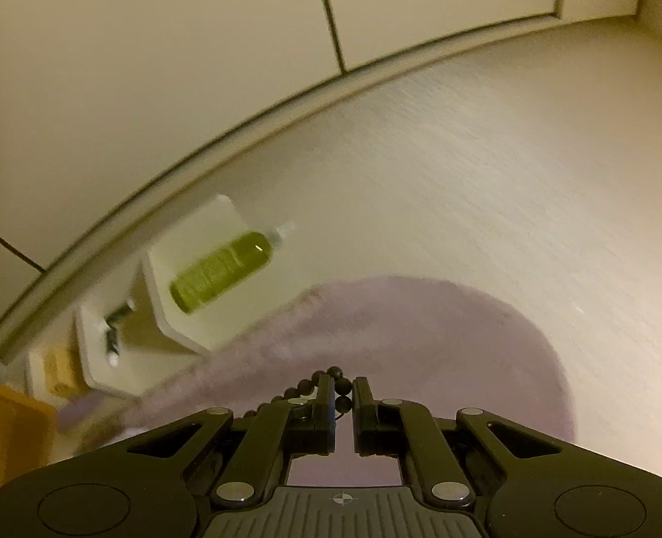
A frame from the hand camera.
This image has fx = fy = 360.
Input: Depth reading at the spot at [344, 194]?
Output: approx. 53.1 cm
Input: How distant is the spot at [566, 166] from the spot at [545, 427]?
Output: approx. 41.1 cm
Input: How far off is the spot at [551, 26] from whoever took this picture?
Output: approx. 66.6 cm
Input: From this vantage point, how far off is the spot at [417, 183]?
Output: approx. 51.9 cm
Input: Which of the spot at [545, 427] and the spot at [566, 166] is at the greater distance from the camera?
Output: the spot at [566, 166]
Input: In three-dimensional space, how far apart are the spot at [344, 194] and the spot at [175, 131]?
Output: approx. 28.7 cm
